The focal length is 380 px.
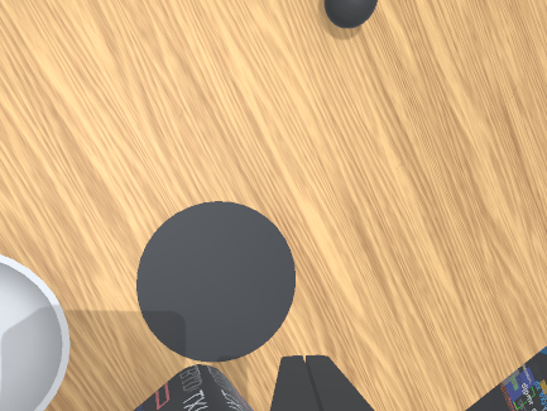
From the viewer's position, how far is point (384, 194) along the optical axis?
0.24m

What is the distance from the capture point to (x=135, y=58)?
0.20 meters

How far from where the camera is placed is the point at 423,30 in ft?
0.84

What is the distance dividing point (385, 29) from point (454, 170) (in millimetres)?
97

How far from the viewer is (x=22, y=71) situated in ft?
0.59

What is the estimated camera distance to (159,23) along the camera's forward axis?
202mm

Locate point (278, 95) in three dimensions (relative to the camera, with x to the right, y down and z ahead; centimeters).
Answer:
(0.2, -6.1, 22.2)

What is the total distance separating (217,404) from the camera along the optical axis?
15.6 cm

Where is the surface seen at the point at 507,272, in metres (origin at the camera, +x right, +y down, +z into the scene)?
(0.160, 0.047, 0.272)

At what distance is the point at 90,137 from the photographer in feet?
0.62

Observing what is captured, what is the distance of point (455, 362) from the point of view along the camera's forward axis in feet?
0.84

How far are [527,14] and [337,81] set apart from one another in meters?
0.15
